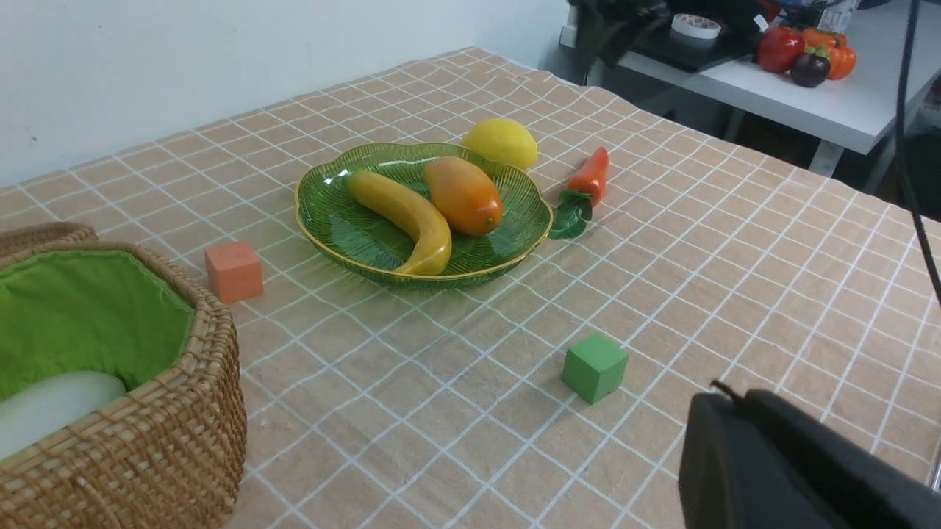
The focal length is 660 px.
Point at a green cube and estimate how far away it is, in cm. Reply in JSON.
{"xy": [596, 358], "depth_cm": 52.2}
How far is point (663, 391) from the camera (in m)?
0.554
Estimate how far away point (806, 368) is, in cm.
59.3
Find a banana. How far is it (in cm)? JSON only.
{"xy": [377, 192], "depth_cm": 66.0}
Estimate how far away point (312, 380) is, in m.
0.523
